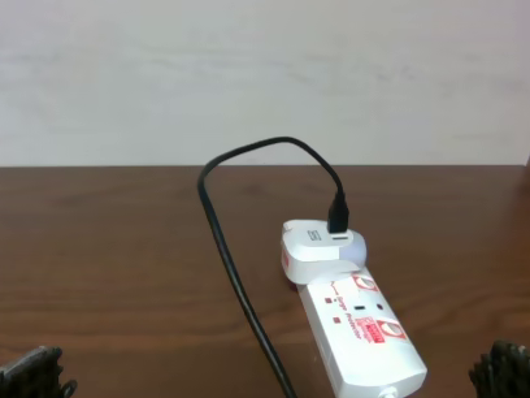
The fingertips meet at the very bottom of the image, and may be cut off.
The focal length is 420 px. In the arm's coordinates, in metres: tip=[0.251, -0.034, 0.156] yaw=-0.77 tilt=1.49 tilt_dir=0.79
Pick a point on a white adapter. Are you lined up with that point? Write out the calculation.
White adapter: at (316, 245)
Going straight down, the gripper lands: below the image
Offset right in the image ≈ 0.047 m
Offset up in the image ≈ 0.230 m
Image right, in the arm's axes = (cos(yaw), sin(yaw)) = (cos(-0.77), sin(-0.77)) = (0.718, -0.696)
Image up, in the arm's axes = (-sin(yaw), cos(yaw)) = (0.696, 0.718)
Move = offset right × image right + offset up × image up = 0.047 × (0.718, -0.696) + 0.230 × (0.696, 0.718) = (0.194, 0.132) m
Target = tip + move = (0.251, -0.034) + (0.194, 0.132) = (0.445, 0.098) m
Distance to move = √(0.194² + 0.132²) = 0.235 m
Lined up (within 0.02 m)? 0.235 ≥ 0.02, so no
